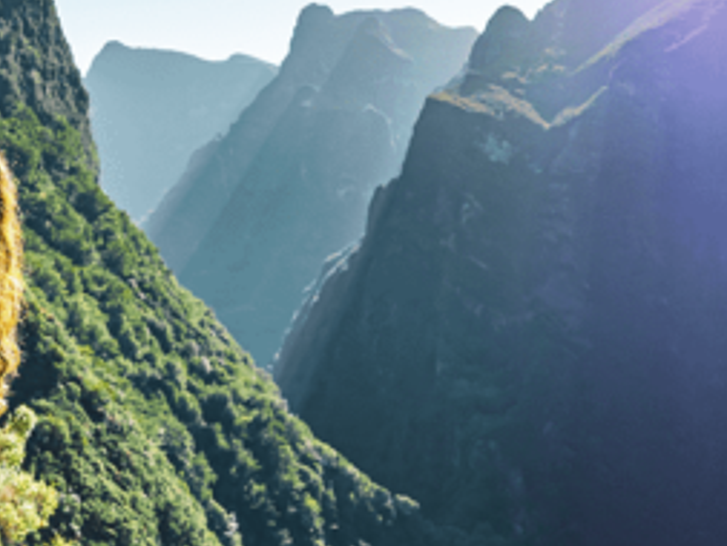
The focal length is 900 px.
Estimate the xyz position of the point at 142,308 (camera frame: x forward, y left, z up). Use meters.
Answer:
(65.31, 16.73, -2.58)

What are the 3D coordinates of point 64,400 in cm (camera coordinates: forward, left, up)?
(4291, 1478, -617)

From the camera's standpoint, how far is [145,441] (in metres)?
50.2

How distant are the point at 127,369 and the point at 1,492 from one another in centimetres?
4835

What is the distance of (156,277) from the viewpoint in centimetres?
7342

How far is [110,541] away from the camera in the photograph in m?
38.5

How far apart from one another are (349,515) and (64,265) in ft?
109

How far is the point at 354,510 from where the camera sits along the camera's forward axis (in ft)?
252

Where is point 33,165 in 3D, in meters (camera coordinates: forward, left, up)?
(64.02, 24.68, 7.96)

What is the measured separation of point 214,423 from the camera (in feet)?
214

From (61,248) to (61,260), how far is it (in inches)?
191

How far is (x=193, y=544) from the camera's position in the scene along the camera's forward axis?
48.3m

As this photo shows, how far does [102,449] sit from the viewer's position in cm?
4392

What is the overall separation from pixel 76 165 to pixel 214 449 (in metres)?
28.3

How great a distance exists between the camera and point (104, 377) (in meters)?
48.8

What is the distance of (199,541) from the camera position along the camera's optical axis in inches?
1925

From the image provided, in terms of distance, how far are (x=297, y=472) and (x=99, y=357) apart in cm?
2267
